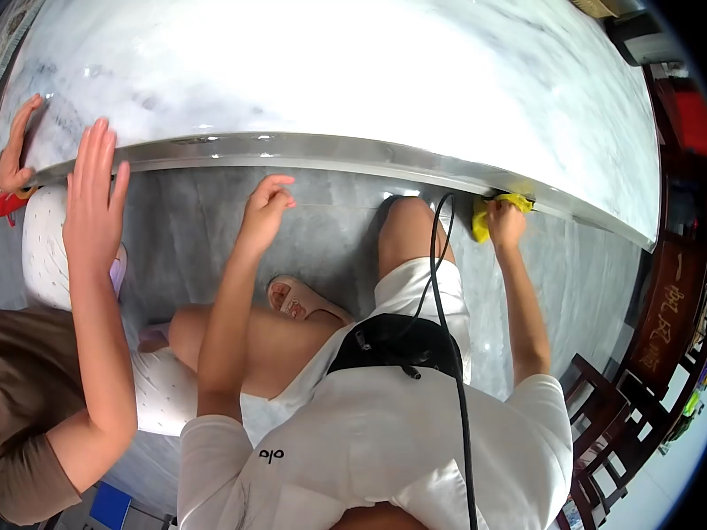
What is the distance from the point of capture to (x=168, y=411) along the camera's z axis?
0.333m

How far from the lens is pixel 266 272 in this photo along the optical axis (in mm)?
678

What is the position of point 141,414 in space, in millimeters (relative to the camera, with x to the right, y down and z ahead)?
(-379, 273, 323)

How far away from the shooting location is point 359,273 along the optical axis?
700mm

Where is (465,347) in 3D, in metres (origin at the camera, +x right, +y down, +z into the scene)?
(0.205, 0.146, 0.449)

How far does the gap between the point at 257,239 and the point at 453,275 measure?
0.373 metres

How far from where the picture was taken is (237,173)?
1.977 ft

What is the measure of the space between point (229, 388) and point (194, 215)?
483mm

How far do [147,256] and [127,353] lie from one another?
52.2cm

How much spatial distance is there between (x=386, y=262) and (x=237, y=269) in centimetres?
32.7

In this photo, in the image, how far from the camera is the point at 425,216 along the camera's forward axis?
1.810 ft

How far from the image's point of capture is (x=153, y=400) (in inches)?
13.06

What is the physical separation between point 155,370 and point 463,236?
2.587ft

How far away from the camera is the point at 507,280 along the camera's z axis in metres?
0.424

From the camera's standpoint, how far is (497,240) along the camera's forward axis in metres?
0.440

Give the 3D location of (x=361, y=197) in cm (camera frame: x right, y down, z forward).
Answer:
(2.2, -16.5, 65.0)

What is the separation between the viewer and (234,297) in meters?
0.310
